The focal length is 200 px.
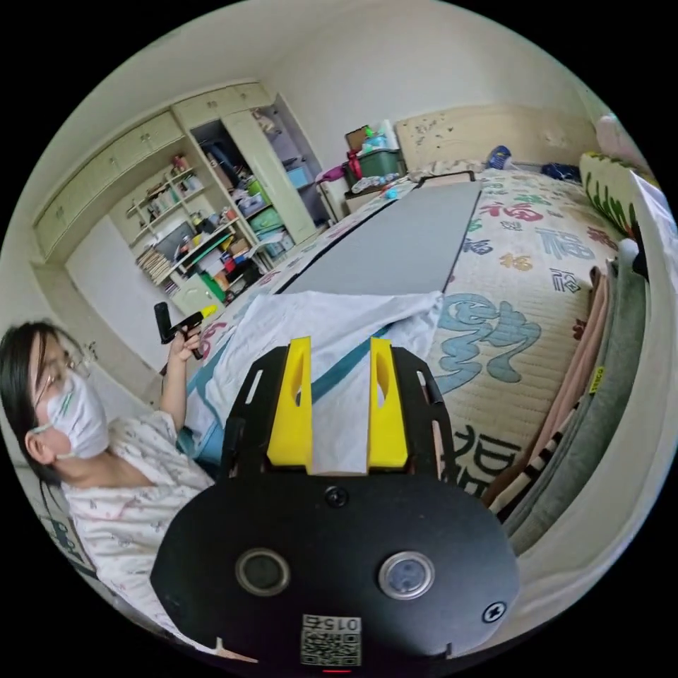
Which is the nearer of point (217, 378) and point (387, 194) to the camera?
point (217, 378)

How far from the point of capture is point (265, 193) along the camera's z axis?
2.329m

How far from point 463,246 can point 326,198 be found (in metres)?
2.693

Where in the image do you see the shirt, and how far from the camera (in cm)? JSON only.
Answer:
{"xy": [317, 325], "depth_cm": 43.7}

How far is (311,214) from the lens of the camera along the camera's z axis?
10.260 feet

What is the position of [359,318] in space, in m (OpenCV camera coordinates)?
(0.043, -0.051, 0.386)

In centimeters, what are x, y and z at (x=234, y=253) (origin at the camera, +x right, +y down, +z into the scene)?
(-147.0, -130.5, 246.8)

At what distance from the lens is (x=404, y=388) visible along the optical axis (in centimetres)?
8.4

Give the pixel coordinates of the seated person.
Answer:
[105,480]

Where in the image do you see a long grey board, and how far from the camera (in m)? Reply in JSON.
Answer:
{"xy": [402, 247], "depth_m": 0.524}

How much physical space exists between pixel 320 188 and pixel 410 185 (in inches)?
57.46

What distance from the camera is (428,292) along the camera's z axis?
1.169 feet

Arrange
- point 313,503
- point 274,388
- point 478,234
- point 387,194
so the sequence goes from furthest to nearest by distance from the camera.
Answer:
point 387,194 > point 478,234 > point 274,388 > point 313,503

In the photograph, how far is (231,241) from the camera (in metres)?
2.509

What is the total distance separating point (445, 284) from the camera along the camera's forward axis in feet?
1.171

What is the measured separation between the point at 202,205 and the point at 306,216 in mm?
1704

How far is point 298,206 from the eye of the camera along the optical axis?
8.859ft

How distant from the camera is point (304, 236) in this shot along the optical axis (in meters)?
2.978

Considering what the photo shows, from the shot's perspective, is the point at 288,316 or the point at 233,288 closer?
the point at 288,316

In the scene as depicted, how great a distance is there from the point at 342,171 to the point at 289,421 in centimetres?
300.1
